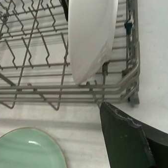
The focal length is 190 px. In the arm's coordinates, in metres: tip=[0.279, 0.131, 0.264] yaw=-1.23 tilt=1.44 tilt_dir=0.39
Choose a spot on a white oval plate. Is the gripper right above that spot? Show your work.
White oval plate: pixel (91, 18)
Going straight down, the gripper lands at: (102, 159)
Offset right in the image ≈ 0.043 m, after correcting for the viewing angle (in raw pixels, the point is left of the landing spot)
Offset up in the image ≈ 0.062 m
Image right, in the arm's axes = (cos(yaw), sin(yaw)) = (cos(-1.23), sin(-1.23)) = (0.334, -0.942)
Image up, in the arm's axes = (-sin(yaw), cos(yaw)) = (0.942, 0.334)
Move = offset right * image right + offset up * image up = 0.043 * (0.334, -0.942) + 0.062 * (0.942, 0.334) = (0.073, -0.020) m
New position = tip + move = (0.279, 0.131) + (0.073, -0.020) = (0.352, 0.111) m
Distance to move = sqrt(0.073^2 + (-0.020)^2) = 0.076 m
Lined up (within 0.02 m)? 0.076 >= 0.02, so no
